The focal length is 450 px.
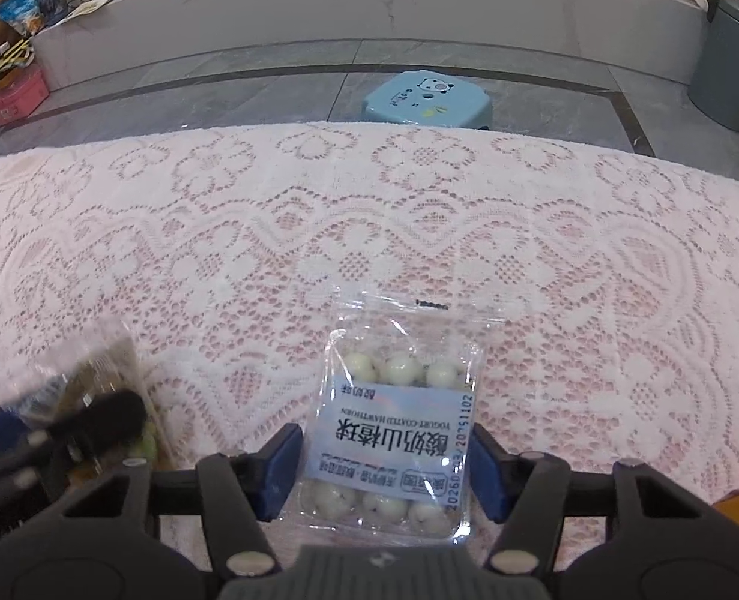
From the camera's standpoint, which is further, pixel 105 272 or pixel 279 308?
pixel 105 272

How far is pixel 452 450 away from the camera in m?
0.13

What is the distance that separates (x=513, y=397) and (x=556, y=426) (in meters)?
0.02

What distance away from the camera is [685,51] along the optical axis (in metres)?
0.99

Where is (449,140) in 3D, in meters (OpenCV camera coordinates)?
(0.051, -0.104, 0.276)

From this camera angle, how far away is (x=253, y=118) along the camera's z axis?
1.06 meters

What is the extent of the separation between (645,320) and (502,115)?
92.6 cm

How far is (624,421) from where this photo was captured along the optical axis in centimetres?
16.7

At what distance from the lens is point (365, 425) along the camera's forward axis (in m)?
0.14

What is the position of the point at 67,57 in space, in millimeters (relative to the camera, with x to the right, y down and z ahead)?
(-1222, -1000, 1318)

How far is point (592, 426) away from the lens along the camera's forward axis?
16.7 cm

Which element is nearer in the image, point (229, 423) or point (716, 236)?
point (229, 423)

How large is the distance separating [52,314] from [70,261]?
0.04m

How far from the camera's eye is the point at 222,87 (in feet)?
3.89

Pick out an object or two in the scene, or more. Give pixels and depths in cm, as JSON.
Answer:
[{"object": "blue stool", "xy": [427, 99], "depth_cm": 75.6}]

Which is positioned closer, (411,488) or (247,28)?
(411,488)

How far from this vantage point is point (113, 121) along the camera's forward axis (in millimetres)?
1187

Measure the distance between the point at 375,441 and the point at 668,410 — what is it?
13.7 cm
